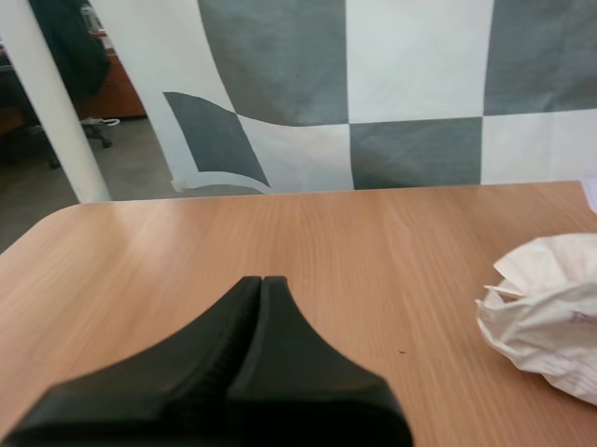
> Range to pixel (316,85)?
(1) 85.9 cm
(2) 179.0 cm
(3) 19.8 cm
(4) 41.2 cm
4
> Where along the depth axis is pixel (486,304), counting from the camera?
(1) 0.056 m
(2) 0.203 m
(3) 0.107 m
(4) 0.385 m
2
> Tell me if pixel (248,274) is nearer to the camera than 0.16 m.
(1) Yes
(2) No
2
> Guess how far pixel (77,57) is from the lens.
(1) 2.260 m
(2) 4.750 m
1
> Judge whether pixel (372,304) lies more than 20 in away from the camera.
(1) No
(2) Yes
1
